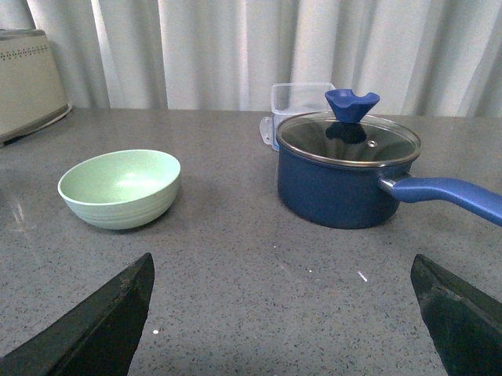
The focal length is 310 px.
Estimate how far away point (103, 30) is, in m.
0.698
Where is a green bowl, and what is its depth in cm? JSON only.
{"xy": [120, 189], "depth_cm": 42.0}
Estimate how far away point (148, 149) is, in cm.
57.6
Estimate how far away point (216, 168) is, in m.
0.505
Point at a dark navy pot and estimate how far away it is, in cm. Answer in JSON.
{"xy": [349, 176], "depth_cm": 32.4}
